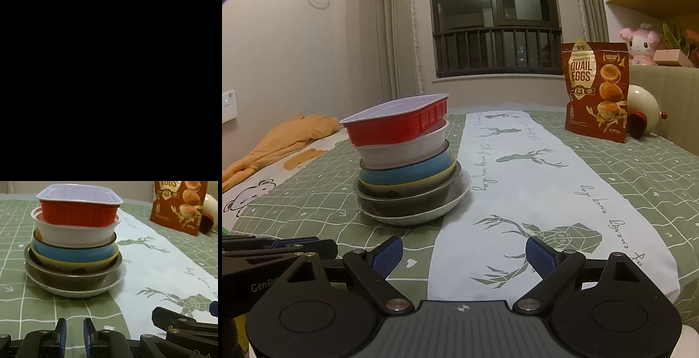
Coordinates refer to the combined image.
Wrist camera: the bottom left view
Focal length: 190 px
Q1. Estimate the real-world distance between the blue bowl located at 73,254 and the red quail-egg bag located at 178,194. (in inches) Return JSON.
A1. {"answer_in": 29}

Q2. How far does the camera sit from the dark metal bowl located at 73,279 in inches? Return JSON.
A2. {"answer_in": 11}

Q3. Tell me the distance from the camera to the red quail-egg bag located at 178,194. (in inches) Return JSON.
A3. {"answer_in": 32}

